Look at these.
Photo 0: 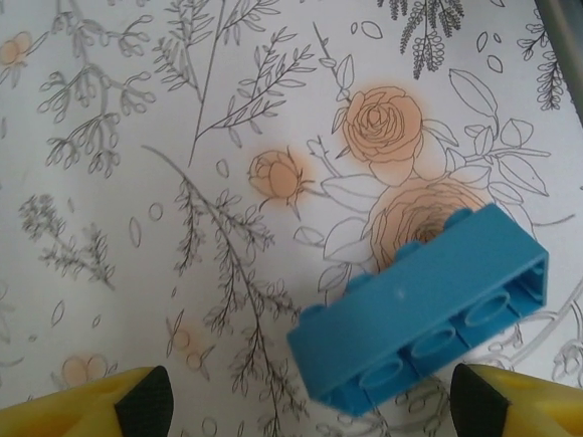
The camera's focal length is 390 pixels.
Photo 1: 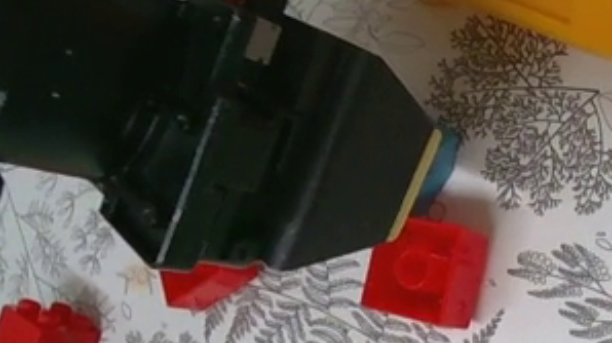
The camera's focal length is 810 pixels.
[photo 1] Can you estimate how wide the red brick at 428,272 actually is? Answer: 0.036 meters
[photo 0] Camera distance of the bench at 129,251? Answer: Somewhere near 0.147 meters.
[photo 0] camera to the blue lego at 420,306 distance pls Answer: It's roughly 0.091 meters from the lens.
